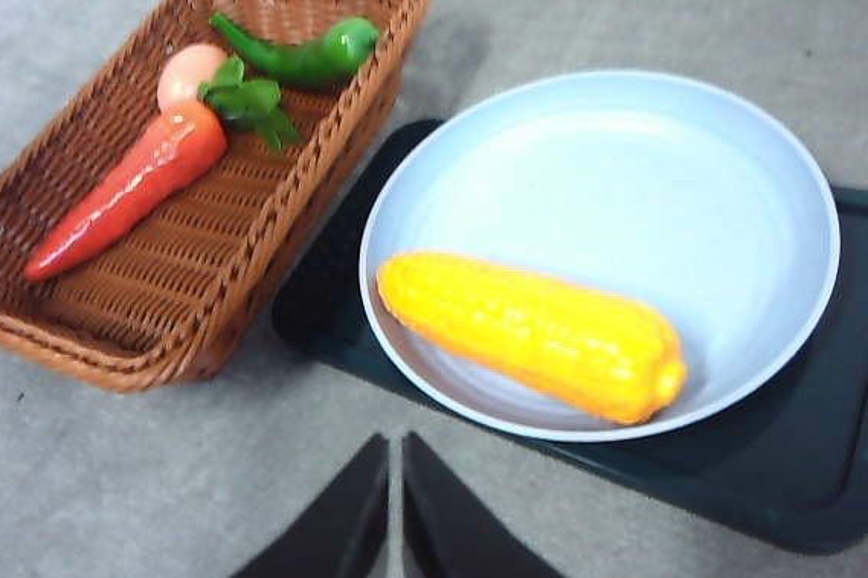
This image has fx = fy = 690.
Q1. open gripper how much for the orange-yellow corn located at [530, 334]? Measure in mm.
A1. 43 mm

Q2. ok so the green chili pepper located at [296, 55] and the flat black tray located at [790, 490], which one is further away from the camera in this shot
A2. The green chili pepper

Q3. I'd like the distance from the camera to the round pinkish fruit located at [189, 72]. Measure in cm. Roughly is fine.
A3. 42 cm

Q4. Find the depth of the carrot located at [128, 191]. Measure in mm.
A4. 385 mm

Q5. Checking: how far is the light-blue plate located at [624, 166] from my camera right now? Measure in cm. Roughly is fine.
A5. 34 cm

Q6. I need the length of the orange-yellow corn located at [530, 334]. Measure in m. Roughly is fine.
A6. 0.13 m

